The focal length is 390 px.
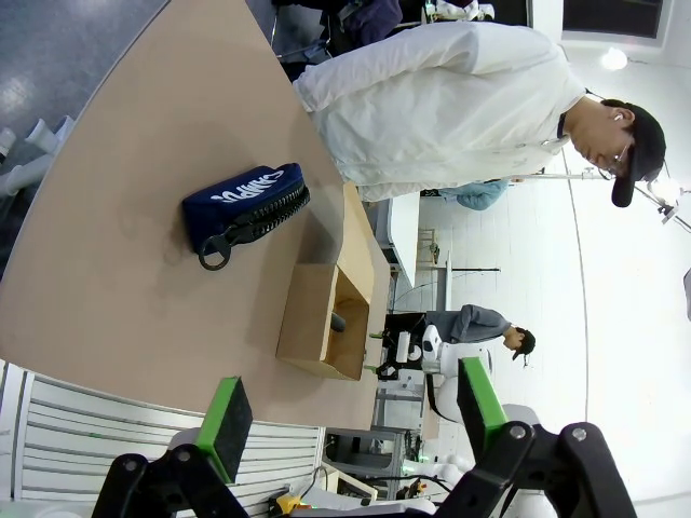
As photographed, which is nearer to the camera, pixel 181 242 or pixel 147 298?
pixel 147 298

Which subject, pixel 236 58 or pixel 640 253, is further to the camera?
pixel 640 253

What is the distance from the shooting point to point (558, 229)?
440.6 centimetres

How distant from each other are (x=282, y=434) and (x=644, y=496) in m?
4.360

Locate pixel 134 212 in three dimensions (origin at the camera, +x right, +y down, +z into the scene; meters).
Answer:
(-0.230, -0.057, 0.379)

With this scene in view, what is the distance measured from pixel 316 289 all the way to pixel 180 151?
0.355 metres

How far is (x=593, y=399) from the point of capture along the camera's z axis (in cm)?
352.3

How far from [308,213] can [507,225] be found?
4444 millimetres

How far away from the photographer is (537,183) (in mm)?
4730

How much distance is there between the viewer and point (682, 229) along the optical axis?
12.206 ft

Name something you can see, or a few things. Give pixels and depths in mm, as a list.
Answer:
- pouch (245,204): 439 mm

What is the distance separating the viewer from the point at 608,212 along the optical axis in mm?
4234

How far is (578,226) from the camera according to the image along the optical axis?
14.186 feet

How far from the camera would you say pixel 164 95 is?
402 mm

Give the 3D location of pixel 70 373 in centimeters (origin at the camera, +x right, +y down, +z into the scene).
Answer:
(-26.4, 10.4, 29.8)

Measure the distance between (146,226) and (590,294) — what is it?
4739mm

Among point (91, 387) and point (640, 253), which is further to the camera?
point (640, 253)

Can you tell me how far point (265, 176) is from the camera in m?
0.523
